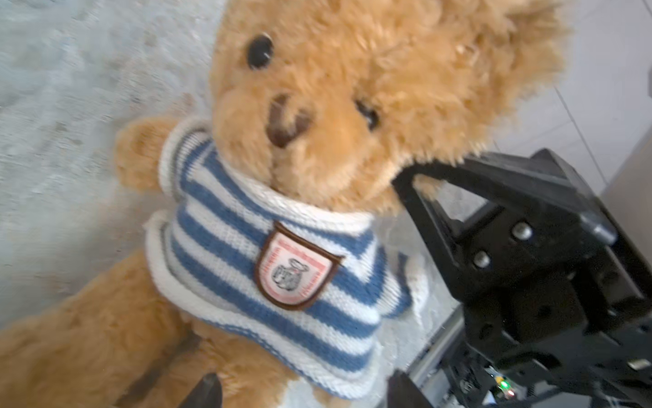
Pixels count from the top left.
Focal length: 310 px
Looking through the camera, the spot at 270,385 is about 6.0in away.
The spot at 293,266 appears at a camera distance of 5.1in.
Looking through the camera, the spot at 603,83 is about 22.3in away.
